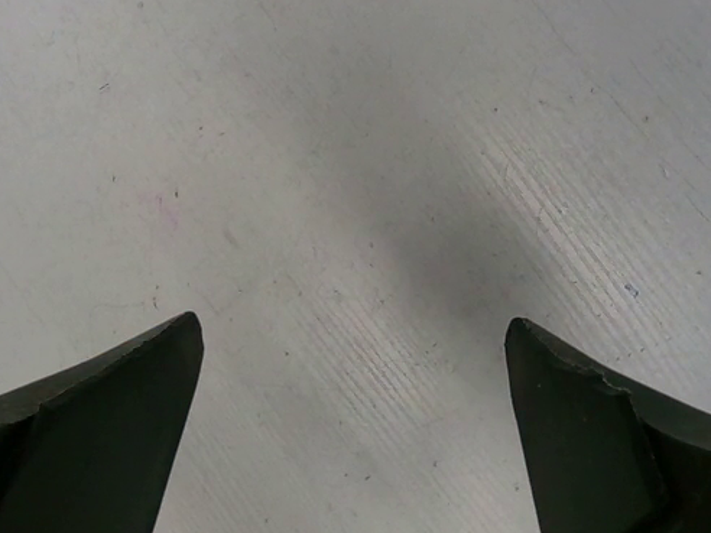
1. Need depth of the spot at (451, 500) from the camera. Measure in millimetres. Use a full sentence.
Seen from the camera, the spot at (451, 500) lies at a depth of 260 millimetres.
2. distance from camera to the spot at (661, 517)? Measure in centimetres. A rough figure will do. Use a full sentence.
Along the camera's viewing axis, the spot at (661, 517) is 7 centimetres out.
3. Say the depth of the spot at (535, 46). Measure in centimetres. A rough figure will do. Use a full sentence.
Seen from the camera, the spot at (535, 46) lies at a depth of 24 centimetres.
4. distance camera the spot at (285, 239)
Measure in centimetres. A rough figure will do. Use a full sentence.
Looking through the camera, the spot at (285, 239) is about 27 centimetres away.
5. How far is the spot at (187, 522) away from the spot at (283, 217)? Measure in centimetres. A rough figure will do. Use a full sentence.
The spot at (187, 522) and the spot at (283, 217) are 17 centimetres apart.
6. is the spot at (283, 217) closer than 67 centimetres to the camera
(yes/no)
Yes
